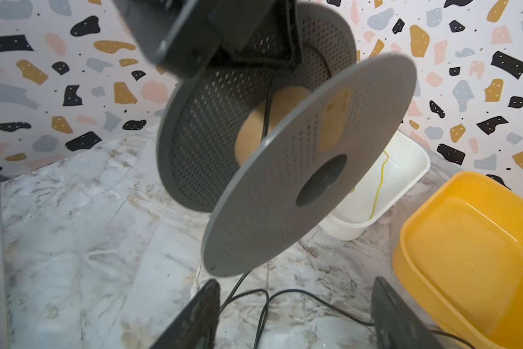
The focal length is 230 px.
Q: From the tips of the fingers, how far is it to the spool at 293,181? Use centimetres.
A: 5.6
